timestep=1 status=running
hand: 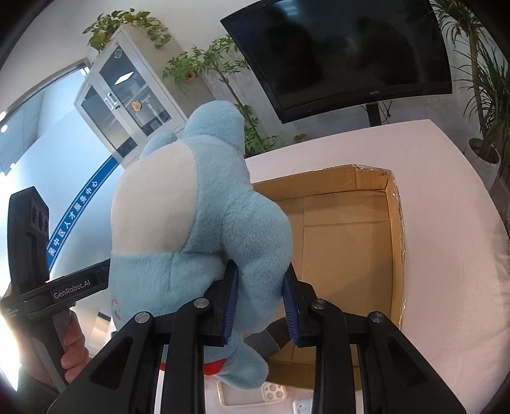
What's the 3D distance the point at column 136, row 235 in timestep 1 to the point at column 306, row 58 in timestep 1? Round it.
approx. 98 cm
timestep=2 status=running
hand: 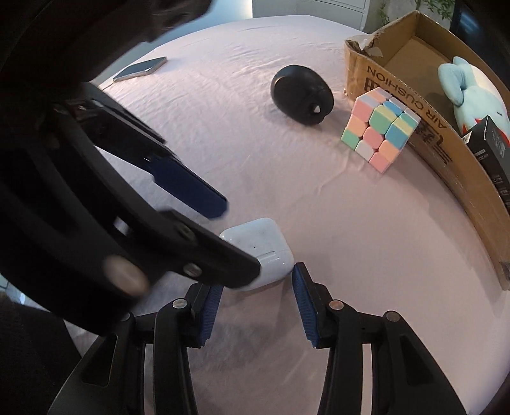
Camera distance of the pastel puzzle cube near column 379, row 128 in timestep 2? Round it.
approx. 13 cm
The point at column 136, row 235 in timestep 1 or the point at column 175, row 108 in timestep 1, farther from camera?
the point at column 175, row 108 in timestep 1
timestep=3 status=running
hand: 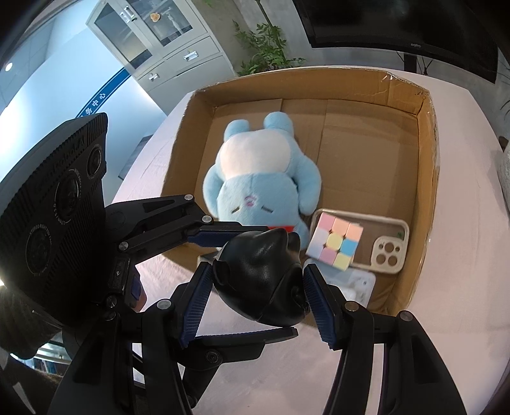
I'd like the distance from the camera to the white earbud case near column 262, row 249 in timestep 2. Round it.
approx. 12 cm
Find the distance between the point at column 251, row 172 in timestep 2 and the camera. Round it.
approx. 17 cm
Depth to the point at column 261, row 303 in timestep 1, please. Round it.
approx. 10 cm
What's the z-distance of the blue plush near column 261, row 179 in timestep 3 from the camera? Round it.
approx. 24 cm
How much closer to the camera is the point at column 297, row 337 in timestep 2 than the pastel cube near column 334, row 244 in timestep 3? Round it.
10 cm
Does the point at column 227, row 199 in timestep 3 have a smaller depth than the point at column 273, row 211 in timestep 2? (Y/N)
N
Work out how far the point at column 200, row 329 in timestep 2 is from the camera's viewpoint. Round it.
approx. 7 cm
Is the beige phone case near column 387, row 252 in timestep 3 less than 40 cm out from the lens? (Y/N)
Y
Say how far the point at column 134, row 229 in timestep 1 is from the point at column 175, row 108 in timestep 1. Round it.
approx. 104 cm
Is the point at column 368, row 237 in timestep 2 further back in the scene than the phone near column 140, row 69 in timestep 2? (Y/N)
N
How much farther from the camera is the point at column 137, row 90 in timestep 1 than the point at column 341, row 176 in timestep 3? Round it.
56 cm
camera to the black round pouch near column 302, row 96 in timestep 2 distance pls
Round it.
approx. 15 cm
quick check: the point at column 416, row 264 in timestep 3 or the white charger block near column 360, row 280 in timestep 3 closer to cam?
the point at column 416, row 264 in timestep 3
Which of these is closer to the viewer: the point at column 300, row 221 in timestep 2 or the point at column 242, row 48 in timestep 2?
the point at column 300, row 221 in timestep 2
